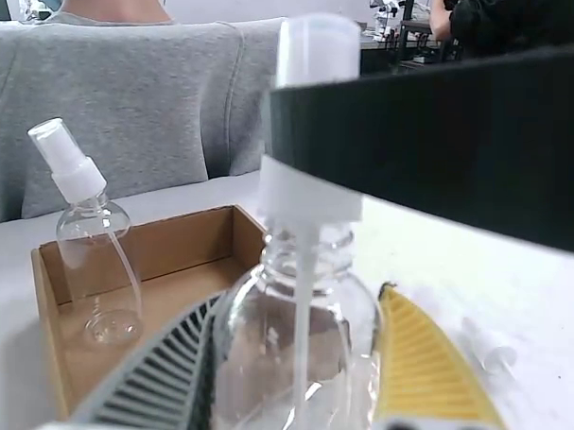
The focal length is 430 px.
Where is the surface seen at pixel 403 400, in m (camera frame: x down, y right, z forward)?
(0.037, 0.023, 0.085)

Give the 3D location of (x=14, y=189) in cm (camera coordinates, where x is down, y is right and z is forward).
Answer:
(-2.7, -28.3, 44.3)

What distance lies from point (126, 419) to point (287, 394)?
38mm

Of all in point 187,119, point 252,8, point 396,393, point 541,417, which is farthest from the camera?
point 252,8

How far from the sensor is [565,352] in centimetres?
33.1

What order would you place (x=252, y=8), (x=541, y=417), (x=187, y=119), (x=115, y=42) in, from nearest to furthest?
1. (x=541, y=417)
2. (x=115, y=42)
3. (x=187, y=119)
4. (x=252, y=8)

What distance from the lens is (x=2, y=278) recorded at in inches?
15.08

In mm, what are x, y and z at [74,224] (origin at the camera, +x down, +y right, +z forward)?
(6, -136, 273)

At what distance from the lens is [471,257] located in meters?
0.445

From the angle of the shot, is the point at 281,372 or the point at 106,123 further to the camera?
the point at 106,123

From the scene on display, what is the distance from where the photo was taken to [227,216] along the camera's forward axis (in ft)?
1.281

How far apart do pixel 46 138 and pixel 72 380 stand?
15.9 cm

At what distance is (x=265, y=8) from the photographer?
2885mm

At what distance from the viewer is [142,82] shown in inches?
17.87

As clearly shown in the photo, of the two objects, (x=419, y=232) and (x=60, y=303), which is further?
(x=419, y=232)

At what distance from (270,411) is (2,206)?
18.03 inches

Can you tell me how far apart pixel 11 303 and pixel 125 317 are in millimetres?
112

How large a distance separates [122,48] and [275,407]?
415 mm

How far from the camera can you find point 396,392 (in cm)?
8.7

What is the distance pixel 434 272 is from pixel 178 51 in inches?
13.87

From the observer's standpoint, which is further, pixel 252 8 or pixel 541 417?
pixel 252 8

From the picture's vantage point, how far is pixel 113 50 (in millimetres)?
417

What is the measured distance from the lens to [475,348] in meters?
0.337
